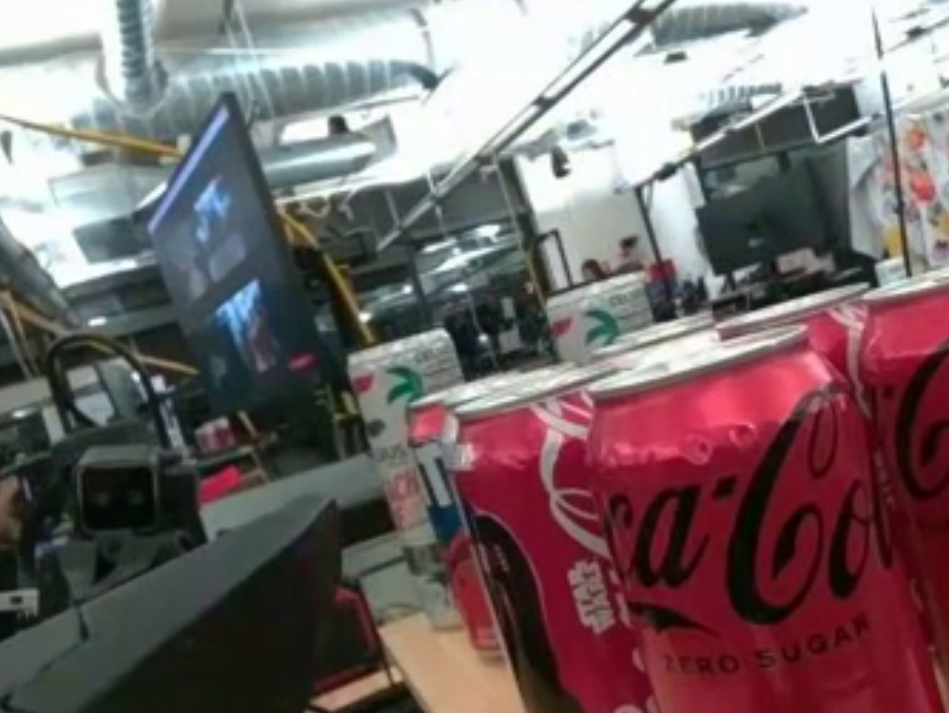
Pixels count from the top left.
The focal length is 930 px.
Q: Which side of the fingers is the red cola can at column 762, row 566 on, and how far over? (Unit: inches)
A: right 1.0 inches
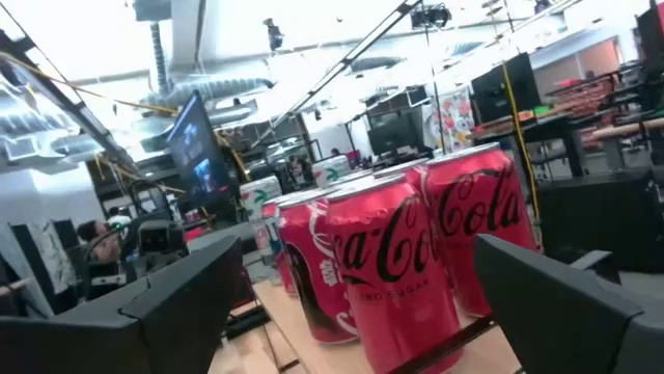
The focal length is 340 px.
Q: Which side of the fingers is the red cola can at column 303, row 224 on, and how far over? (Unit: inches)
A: left 1.3 inches
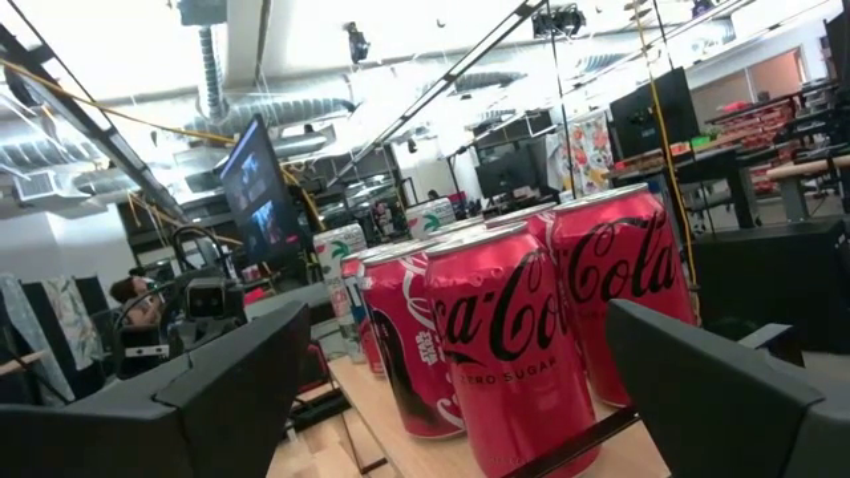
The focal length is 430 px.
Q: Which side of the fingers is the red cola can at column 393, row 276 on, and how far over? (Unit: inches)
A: left 1.1 inches
